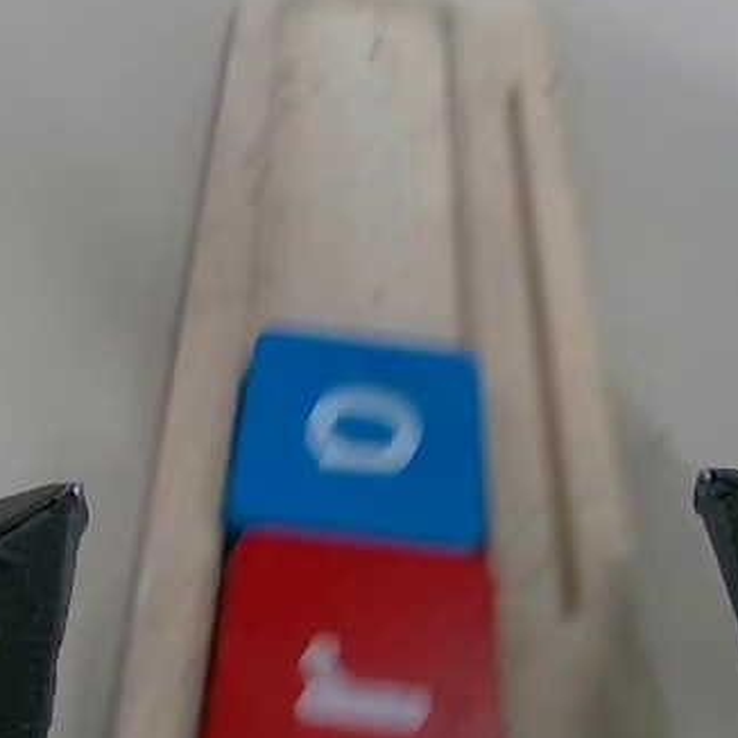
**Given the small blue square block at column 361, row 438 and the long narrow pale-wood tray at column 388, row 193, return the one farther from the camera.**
The long narrow pale-wood tray

